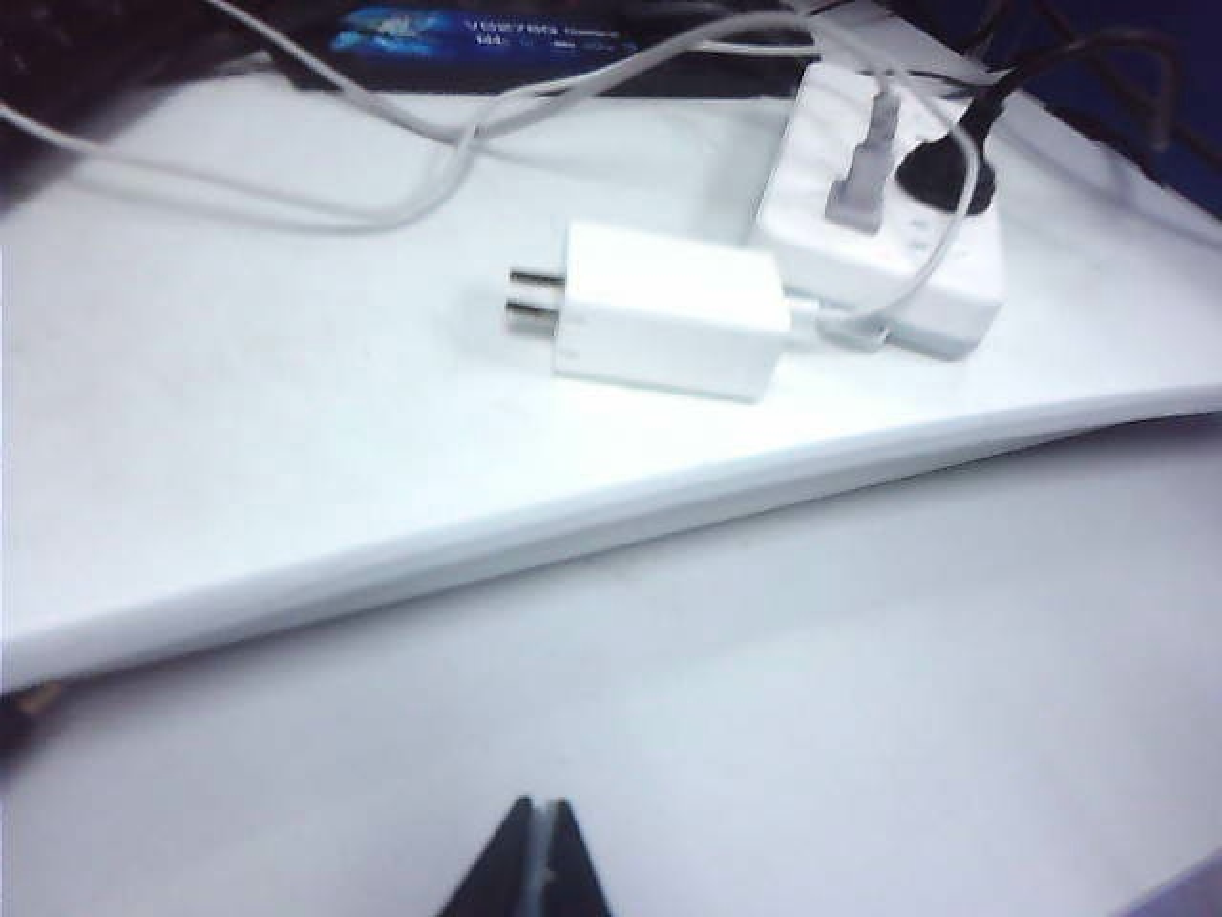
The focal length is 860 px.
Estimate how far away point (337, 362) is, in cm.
24.6
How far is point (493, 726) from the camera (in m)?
0.227
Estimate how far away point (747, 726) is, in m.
0.242
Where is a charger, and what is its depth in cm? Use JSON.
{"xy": [646, 310], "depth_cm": 24.5}
